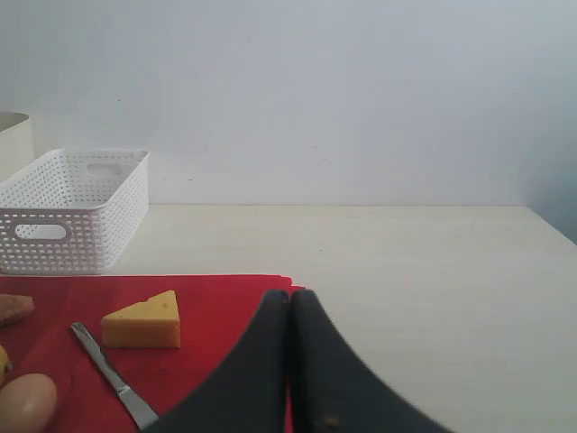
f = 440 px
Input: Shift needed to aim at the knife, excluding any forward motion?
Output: Left 11.1 centimeters and down 20.2 centimeters
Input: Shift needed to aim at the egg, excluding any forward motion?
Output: Left 18.1 centimeters and down 17.1 centimeters
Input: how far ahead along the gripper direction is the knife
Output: 16.8 centimeters
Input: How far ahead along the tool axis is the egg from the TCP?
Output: 14.9 centimeters
